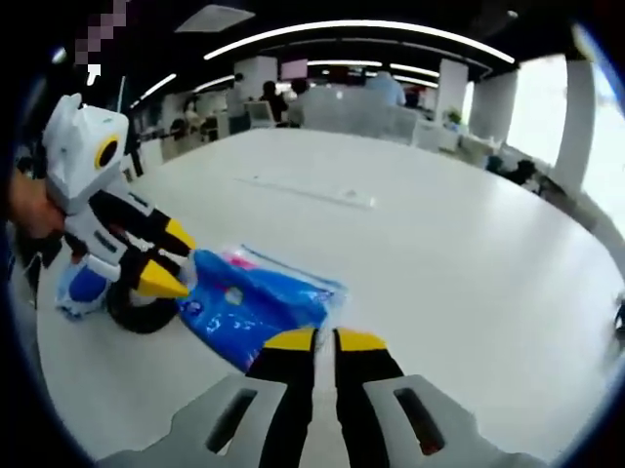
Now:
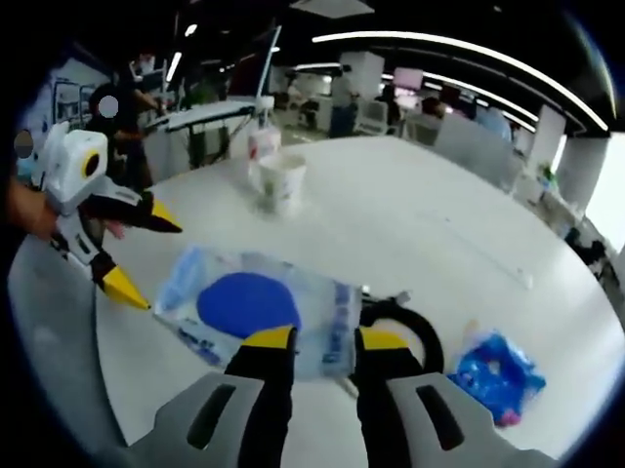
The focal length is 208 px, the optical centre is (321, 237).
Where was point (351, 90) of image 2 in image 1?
[243, 97]
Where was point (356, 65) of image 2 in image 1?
[249, 72]
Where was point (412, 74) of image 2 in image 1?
[297, 66]
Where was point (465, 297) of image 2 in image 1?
[235, 234]
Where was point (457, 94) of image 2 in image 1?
[346, 71]
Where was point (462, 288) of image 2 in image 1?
[236, 226]
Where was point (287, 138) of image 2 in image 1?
hidden
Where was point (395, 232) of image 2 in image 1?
[191, 203]
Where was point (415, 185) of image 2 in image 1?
[242, 161]
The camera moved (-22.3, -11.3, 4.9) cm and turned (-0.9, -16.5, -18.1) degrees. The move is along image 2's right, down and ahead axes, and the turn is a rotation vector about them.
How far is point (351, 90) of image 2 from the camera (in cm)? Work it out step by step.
In image 1: (243, 97)
Lens distortion: too large to triangulate
Depth by eye ≈ 271.0 cm
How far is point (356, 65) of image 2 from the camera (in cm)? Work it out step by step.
In image 1: (249, 72)
Lens distortion: too large to triangulate
Depth by eye ≈ 381.2 cm
